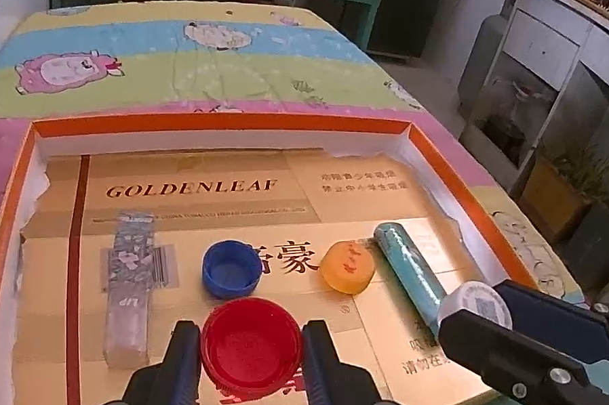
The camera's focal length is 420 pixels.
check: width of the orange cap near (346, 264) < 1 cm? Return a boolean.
false

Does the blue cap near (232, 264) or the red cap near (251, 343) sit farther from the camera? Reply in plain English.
the blue cap

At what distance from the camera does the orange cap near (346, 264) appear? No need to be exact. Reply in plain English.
Looks like 22 cm.

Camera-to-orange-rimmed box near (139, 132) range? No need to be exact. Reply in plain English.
Approximately 28 cm.

